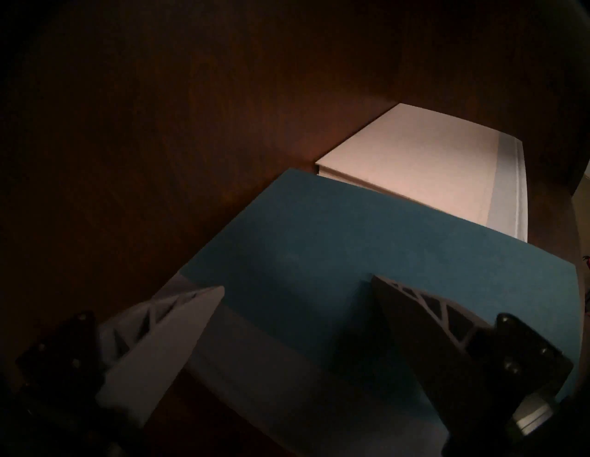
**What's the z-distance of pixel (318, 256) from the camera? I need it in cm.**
12.6 centimeters

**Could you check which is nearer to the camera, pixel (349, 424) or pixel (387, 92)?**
pixel (349, 424)

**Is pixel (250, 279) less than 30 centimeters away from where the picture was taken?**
yes

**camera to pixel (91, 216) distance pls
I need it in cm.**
9.6 centimeters

